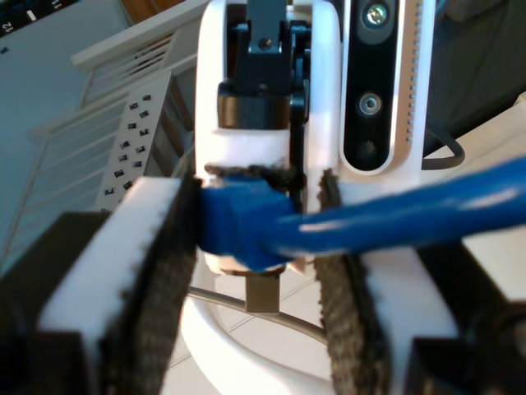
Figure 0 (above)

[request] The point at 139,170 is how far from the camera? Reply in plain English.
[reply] Looks like 2.63 m.
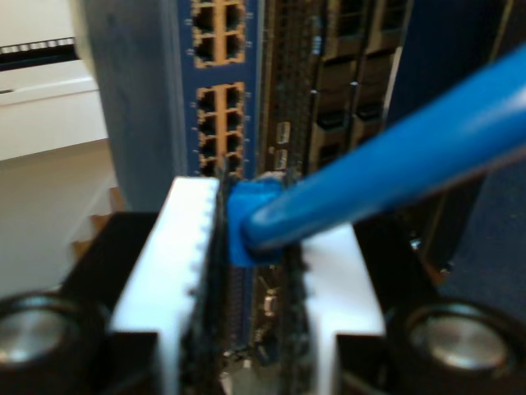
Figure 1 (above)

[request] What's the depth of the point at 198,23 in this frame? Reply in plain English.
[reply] Looks like 0.23 m.
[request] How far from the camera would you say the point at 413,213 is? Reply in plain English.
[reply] About 0.48 m from the camera.
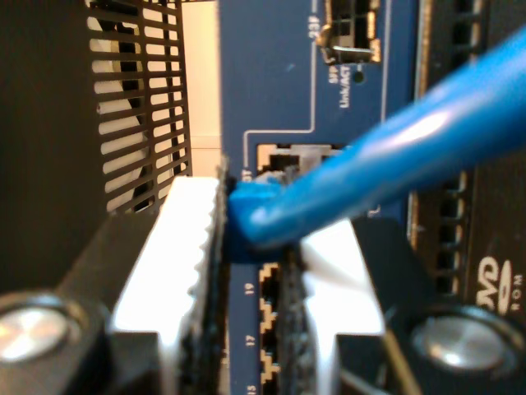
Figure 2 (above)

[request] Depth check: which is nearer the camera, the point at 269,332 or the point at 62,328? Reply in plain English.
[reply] The point at 62,328.
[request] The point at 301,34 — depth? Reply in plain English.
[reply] Looks like 0.14 m.
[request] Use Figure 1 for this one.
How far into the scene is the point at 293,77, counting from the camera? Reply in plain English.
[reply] Maybe 0.27 m.
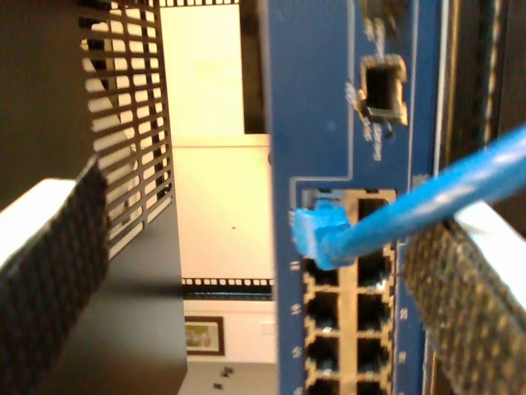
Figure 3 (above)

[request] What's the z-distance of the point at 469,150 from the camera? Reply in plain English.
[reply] It's 0.16 m away.
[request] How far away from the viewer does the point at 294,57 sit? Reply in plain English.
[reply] 0.17 m, roughly.
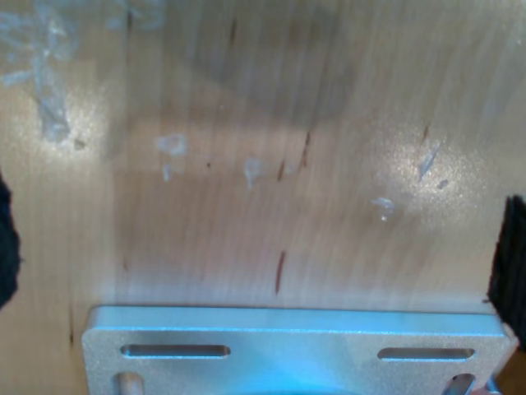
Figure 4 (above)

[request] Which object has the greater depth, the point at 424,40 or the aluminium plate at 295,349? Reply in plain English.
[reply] The aluminium plate at 295,349 is farther.
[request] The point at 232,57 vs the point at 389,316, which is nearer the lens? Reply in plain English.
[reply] The point at 232,57 is closer to the camera.
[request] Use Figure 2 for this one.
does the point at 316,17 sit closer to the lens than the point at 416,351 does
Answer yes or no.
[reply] No
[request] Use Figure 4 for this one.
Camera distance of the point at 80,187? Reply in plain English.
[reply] Maybe 0.12 m.
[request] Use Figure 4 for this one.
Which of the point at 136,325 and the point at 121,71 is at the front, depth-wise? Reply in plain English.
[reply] Going with the point at 121,71.
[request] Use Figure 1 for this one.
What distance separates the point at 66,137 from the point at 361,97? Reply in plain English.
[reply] ~2.31 m
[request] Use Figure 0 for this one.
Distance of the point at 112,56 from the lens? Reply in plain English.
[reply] It's 2.86 m away.
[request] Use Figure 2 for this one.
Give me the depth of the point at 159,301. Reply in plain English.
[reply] 0.07 m from the camera.
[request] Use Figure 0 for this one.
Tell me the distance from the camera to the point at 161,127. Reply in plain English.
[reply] It's 2.74 m away.
